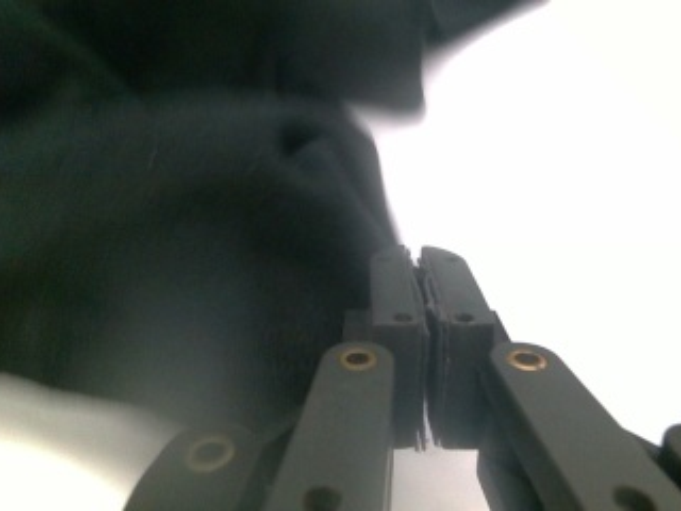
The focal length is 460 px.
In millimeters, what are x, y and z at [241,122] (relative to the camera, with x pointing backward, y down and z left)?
(-165, -47, 35)

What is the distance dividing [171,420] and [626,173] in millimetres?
235

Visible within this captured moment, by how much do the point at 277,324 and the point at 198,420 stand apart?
3.3 cm

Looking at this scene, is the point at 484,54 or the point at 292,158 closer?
the point at 292,158

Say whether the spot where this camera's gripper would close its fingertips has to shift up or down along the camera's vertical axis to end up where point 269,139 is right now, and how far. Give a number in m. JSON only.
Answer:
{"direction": "up", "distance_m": 0.049}

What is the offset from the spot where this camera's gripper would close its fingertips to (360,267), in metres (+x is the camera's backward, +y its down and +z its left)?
(-0.024, -0.005, 0.010)

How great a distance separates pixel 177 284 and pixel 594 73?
0.279 meters

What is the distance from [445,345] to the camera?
0.258 ft

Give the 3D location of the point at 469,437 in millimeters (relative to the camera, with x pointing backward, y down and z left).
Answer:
(-81, 33, -23)

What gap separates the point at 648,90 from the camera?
0.273 m

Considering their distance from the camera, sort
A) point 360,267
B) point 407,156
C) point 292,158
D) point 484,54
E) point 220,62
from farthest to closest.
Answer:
point 484,54
point 407,156
point 220,62
point 292,158
point 360,267

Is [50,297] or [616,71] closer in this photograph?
[50,297]

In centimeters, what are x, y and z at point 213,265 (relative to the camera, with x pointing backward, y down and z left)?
(-14.7, 0.3, 3.9)

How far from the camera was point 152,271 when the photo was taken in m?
0.148

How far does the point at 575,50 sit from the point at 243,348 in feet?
0.955

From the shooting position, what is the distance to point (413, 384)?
0.265ft

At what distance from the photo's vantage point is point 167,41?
0.190 metres

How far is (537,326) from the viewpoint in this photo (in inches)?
6.82

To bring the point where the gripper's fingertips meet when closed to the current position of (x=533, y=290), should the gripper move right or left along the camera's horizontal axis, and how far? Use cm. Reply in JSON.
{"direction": "right", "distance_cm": 6.2}

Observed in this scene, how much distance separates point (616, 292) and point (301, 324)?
13.6 centimetres

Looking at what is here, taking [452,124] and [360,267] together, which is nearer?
[360,267]

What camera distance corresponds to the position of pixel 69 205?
158mm

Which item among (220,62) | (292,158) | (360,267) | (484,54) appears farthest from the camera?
(484,54)

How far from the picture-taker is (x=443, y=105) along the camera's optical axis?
0.249 meters

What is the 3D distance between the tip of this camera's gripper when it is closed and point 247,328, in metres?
0.053

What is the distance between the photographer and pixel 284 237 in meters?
0.145

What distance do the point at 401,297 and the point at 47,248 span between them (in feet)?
0.394
